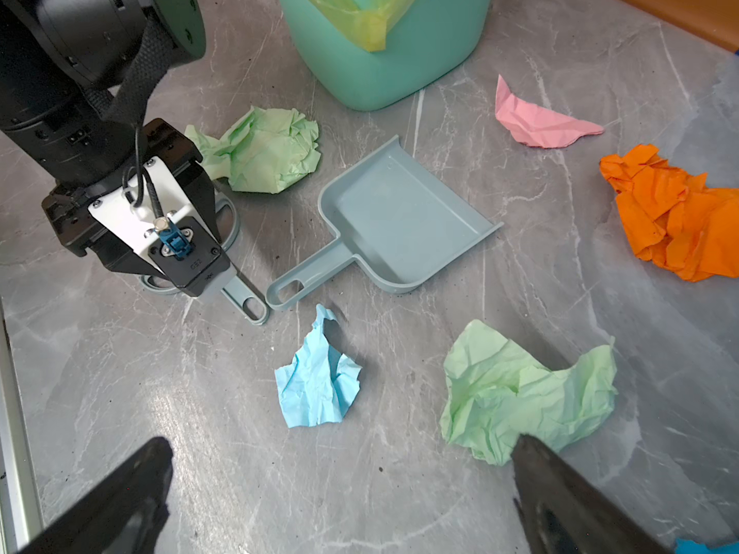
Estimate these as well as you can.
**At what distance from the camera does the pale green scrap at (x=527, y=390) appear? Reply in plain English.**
Relative to the camera, the pale green scrap at (x=527, y=390) sits at a depth of 8.7 inches.

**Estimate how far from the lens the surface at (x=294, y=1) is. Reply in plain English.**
The surface at (x=294, y=1) sits 11.8 inches from the camera.

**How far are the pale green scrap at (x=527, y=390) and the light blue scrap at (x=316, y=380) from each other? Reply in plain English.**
The straight-line distance between the pale green scrap at (x=527, y=390) and the light blue scrap at (x=316, y=380) is 5.4 inches.

